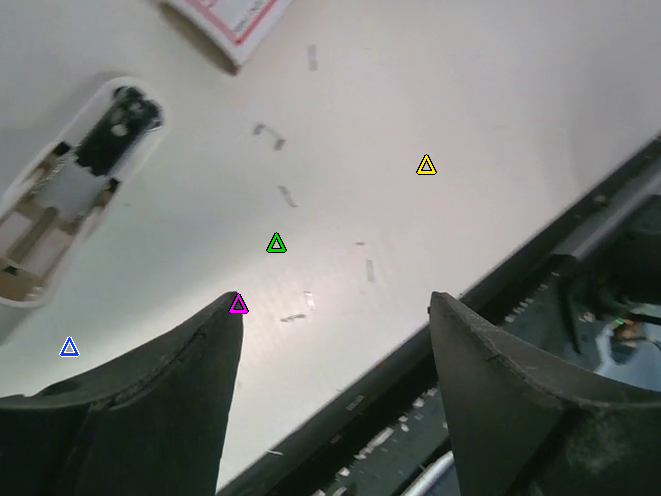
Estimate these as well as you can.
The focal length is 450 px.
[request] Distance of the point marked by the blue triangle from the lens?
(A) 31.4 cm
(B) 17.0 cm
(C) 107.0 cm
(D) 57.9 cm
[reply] (B)
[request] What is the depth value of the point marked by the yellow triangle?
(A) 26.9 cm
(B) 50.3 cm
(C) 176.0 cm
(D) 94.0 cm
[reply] (A)
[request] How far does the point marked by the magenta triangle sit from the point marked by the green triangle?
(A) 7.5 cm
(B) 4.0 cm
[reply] (A)
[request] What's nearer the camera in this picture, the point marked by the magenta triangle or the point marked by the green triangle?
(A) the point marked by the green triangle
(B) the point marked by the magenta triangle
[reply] (B)
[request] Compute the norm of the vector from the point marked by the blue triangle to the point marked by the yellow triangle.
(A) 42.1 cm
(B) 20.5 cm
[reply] (B)
